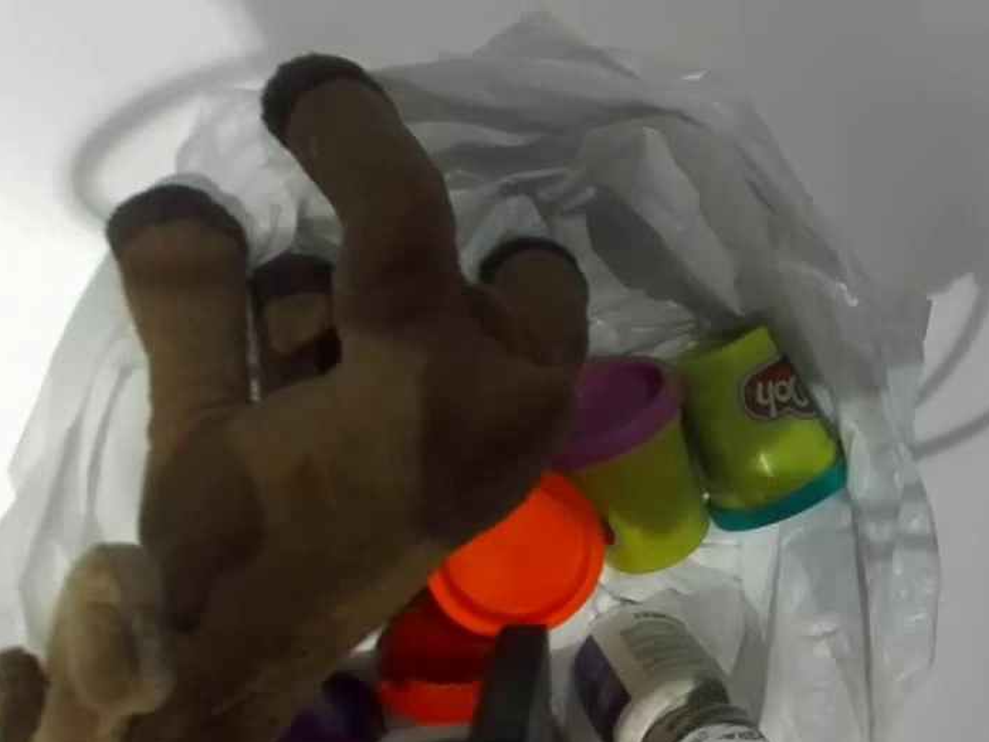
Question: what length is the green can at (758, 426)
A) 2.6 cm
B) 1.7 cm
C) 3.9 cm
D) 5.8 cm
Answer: D

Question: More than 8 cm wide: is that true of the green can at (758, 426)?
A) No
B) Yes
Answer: A

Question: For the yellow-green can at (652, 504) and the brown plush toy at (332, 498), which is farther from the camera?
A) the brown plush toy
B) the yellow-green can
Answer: B

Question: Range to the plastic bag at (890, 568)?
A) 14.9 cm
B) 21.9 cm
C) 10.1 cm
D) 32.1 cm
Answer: D

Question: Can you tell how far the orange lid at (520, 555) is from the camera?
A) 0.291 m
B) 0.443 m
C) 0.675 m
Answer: A

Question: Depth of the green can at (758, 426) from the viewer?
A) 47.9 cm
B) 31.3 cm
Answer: B

